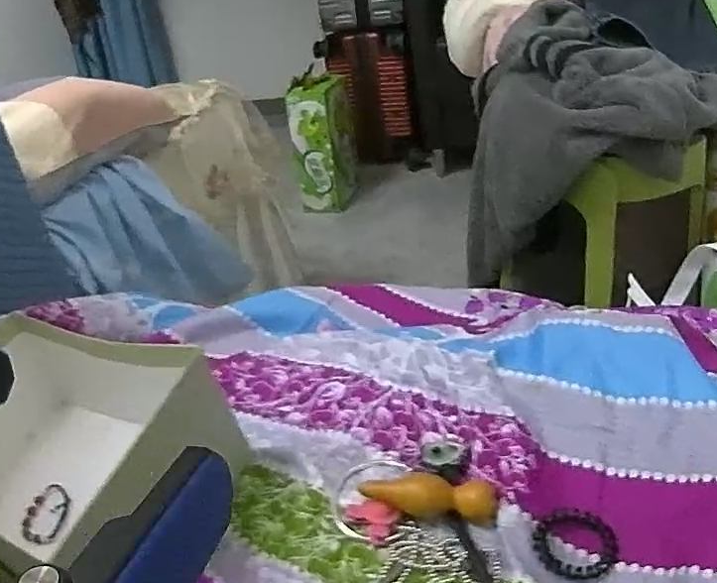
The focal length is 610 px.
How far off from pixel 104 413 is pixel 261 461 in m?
0.177

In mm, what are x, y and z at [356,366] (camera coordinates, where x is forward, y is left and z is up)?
(505, 2, -62)

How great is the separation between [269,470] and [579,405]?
234 millimetres

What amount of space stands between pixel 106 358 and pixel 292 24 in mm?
2190

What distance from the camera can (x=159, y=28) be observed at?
2482 millimetres

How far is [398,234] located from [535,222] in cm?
75.0

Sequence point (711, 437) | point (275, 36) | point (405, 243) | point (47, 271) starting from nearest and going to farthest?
point (711, 437), point (47, 271), point (405, 243), point (275, 36)

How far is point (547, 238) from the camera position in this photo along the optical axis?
3.028 ft

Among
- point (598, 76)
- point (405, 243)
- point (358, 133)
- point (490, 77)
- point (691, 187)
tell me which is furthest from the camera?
point (358, 133)

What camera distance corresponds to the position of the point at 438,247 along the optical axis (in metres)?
1.480

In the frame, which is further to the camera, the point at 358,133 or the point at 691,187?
the point at 358,133

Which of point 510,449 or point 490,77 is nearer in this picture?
point 510,449

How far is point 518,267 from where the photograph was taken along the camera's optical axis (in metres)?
1.006

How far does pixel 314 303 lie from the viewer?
2.043 ft

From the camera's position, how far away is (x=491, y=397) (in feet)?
1.385

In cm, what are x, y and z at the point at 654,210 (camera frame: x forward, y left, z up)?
(78.0, -41.2, 11.4)

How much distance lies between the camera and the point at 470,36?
1.224 metres

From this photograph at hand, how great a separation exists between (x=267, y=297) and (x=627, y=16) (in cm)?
72.1

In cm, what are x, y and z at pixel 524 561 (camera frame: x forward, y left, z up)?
(32.6, -9.2, -16.1)

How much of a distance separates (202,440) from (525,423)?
0.222 m

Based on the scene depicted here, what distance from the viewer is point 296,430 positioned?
18.34 inches

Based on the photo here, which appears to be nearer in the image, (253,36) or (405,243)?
(405,243)

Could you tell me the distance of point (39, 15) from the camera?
7.165ft
